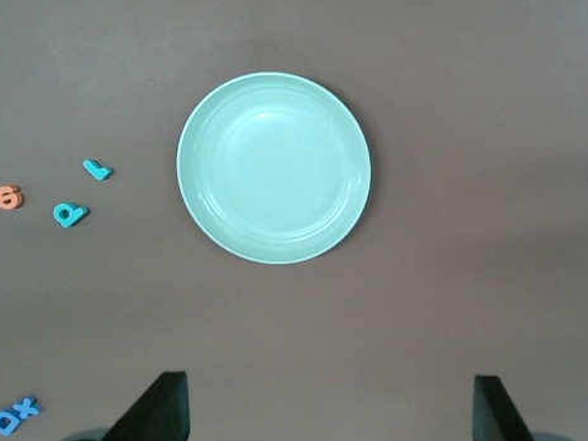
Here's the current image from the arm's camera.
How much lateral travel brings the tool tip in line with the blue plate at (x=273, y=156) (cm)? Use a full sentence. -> The TCP must translate sideways to align with the blue plate at (x=273, y=156), by 8.6 cm left.
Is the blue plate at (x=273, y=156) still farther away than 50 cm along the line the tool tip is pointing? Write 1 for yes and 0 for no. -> 0
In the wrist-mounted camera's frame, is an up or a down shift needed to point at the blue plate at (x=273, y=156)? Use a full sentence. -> In this camera frame, the fingers aim at the blue plate at (x=273, y=156) once they move up.
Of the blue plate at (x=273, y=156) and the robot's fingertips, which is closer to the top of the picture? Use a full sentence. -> The blue plate at (x=273, y=156) is nearer the top of the picture than the robot's fingertips.
